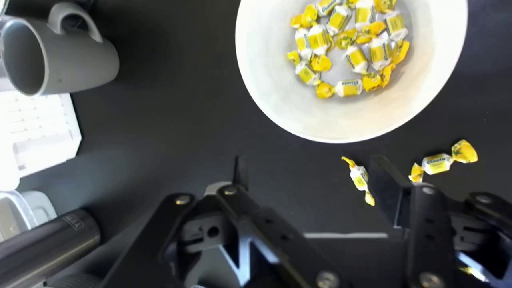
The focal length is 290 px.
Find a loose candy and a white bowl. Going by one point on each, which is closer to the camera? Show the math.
Loose candy: pixel (359, 178), depth ≈ 29.4 cm
White bowl: pixel (332, 119), depth ≈ 26.1 cm
Compare the depths: 26.1 < 29.4
Closer to the camera: white bowl
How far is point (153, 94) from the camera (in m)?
0.404
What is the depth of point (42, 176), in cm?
57.9
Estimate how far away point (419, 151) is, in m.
0.278
